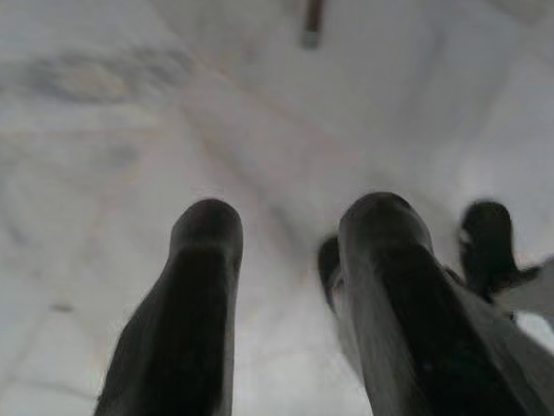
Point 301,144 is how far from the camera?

57.6 centimetres

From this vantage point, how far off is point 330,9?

56.5 centimetres

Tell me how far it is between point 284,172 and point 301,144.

4.4 centimetres

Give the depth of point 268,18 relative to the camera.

56.7 centimetres

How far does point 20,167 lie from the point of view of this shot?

57.9 centimetres

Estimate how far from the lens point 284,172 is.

57.8 centimetres

